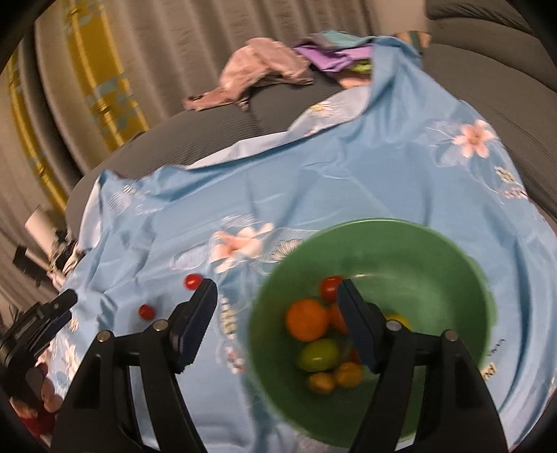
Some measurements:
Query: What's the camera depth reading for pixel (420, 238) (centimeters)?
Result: 18.1 centimeters
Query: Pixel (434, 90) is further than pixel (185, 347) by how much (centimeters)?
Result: 30.2 centimeters
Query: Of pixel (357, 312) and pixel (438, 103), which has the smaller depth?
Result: pixel (357, 312)
